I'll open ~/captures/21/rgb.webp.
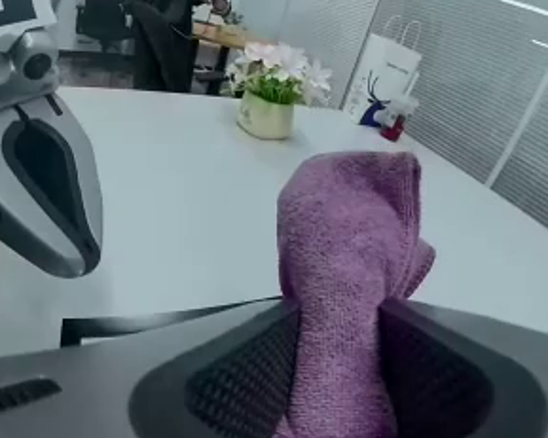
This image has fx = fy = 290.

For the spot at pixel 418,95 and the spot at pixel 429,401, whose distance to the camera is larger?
the spot at pixel 418,95

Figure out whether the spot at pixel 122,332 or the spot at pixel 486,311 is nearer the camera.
the spot at pixel 122,332

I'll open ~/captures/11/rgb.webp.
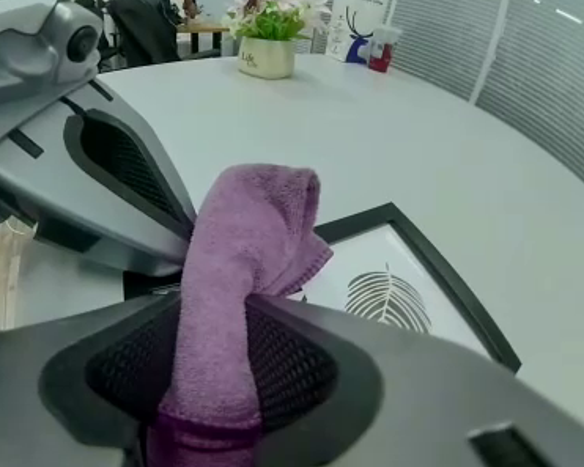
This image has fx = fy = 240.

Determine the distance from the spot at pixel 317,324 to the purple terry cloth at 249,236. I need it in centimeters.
5.2 centimeters

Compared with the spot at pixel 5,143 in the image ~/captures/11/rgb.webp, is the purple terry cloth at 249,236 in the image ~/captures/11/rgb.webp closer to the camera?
no

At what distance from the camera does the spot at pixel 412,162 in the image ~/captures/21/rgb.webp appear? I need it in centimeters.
11.6 centimeters

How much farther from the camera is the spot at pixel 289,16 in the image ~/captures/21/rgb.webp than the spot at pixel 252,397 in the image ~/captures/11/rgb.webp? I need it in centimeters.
190.1 centimeters

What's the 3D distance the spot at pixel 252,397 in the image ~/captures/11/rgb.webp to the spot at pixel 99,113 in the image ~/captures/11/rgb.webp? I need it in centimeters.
15.0 centimeters

